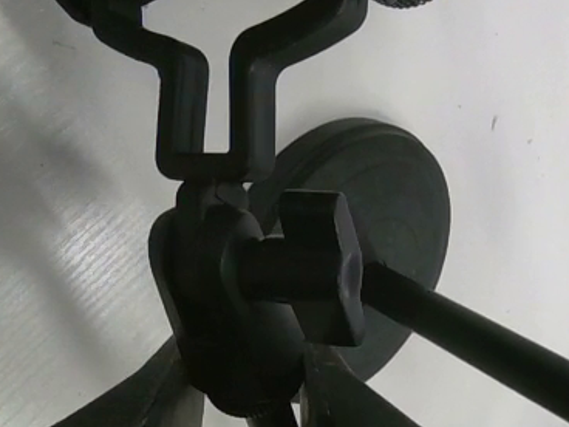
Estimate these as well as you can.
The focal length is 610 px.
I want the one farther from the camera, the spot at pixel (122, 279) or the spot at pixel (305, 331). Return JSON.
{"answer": "spot at pixel (122, 279)"}
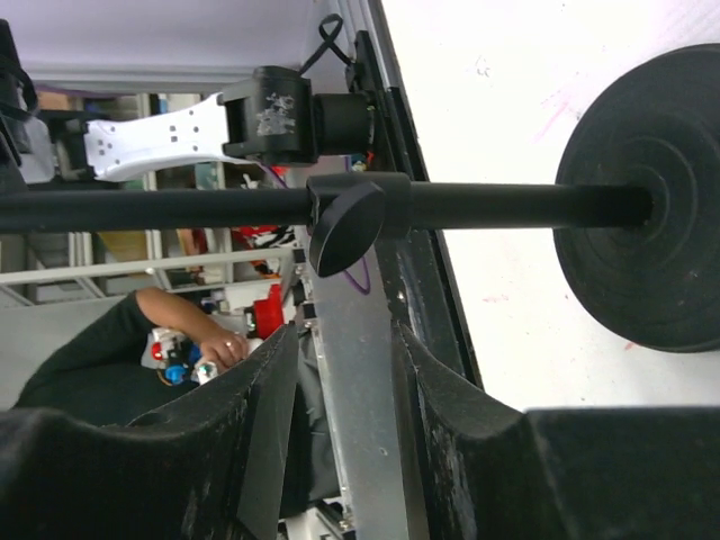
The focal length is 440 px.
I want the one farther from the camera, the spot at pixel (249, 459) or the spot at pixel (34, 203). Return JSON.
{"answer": "spot at pixel (34, 203)"}
